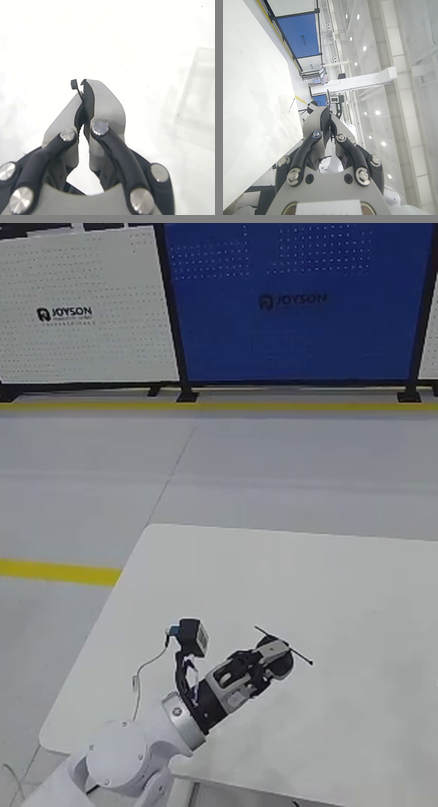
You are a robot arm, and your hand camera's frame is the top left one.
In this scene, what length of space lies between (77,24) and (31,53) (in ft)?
0.448

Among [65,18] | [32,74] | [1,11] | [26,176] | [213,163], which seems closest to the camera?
[26,176]

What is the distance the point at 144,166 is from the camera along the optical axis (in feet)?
0.248

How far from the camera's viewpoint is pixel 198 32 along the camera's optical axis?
225 millimetres

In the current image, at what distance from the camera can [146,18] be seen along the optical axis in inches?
9.79

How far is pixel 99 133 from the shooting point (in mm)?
79

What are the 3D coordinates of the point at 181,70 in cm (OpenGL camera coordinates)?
(10.4, 5.5, -23.5)

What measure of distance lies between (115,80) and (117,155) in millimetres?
211

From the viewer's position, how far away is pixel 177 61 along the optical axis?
0.236 metres

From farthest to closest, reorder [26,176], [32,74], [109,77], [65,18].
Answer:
[32,74], [65,18], [109,77], [26,176]

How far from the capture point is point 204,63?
22.4cm

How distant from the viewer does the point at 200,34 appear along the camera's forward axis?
224 millimetres

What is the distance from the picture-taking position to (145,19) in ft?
0.817

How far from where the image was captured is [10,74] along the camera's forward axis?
0.379m

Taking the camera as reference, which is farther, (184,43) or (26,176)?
(184,43)

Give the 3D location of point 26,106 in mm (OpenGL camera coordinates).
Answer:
(-193, 3, -356)

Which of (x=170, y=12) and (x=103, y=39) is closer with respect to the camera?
(x=170, y=12)

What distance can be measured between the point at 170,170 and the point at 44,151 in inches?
8.66

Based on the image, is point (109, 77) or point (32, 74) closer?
point (109, 77)

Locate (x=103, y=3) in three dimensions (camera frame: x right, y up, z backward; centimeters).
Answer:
(-0.6, 19.3, -27.4)

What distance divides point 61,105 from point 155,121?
0.179 metres

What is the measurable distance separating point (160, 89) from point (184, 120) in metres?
0.053

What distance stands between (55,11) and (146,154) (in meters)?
0.338
